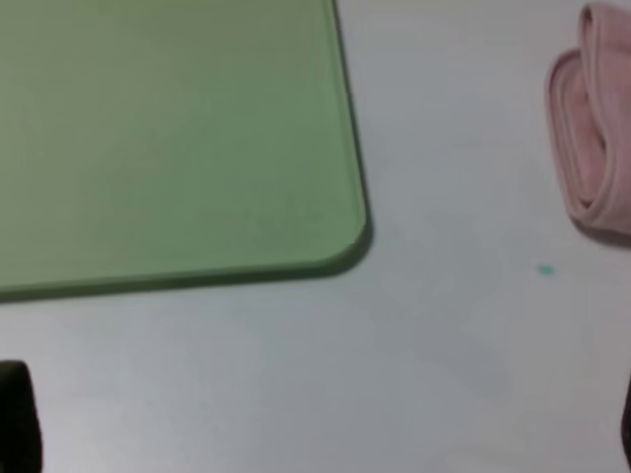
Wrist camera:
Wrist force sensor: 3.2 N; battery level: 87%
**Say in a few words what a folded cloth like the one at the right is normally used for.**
Wiping or drying things

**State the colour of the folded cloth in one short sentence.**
The folded cloth is pink.

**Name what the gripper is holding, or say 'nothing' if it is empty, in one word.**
Nothing

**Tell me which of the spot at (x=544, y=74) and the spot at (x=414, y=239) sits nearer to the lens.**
the spot at (x=414, y=239)

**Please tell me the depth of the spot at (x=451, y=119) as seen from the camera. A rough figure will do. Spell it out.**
eighteen inches

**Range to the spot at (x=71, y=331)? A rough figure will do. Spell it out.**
fifteen inches

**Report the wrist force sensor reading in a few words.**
3.2 N

